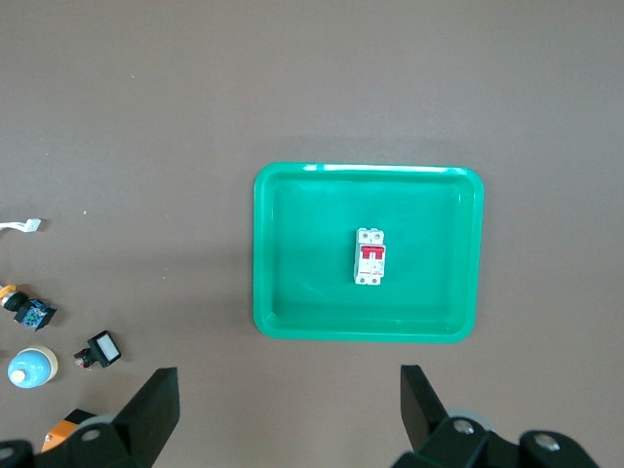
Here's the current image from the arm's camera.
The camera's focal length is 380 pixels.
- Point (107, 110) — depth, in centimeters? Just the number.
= 56.7
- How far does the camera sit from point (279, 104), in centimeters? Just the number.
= 56.1
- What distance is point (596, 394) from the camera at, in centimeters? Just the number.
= 59.7
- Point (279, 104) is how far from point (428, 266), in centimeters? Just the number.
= 33.4
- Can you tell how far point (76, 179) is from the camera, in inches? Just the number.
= 22.8
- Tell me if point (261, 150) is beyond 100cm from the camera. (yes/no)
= No.
